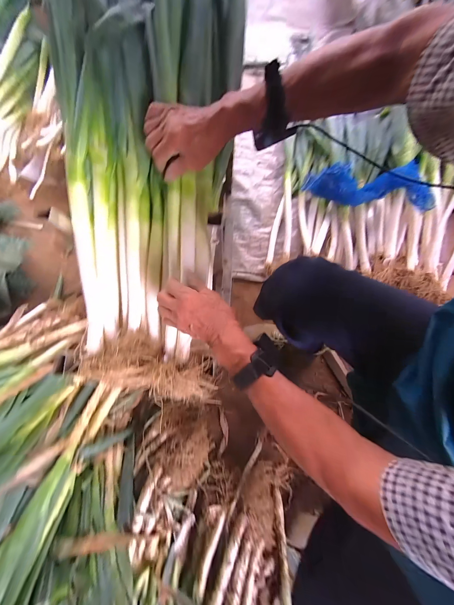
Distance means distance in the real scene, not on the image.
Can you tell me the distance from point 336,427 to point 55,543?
26.00 inches

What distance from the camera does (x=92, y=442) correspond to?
56.8 cm

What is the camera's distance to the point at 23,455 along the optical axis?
47.2cm

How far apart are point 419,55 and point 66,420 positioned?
2.822 feet

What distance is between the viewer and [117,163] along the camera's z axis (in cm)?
42.0

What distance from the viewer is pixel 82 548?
1.534ft

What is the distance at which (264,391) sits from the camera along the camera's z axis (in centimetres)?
29.2

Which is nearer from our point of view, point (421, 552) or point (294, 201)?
point (421, 552)

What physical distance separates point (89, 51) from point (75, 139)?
5.06 inches

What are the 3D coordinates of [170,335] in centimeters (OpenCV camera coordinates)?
(-11.0, 6.4, 44.2)

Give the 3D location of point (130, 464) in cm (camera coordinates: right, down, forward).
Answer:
(-26.2, 43.9, 61.4)

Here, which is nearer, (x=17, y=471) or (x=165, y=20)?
(x=165, y=20)

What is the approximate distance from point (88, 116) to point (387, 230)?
0.841m

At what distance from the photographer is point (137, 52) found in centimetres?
38.1

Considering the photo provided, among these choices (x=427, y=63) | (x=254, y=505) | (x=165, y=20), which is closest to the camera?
(x=427, y=63)

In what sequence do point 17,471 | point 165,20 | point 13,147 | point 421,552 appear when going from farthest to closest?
point 13,147 > point 17,471 > point 165,20 > point 421,552

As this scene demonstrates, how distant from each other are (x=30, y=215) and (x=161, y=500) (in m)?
1.007

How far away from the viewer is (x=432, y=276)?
0.747m

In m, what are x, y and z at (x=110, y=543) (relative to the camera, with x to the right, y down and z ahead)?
(-0.247, 0.512, 0.480)

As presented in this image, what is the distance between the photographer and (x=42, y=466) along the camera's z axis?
482mm

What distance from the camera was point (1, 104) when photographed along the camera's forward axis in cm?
83.0

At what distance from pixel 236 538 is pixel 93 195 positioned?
0.871 metres
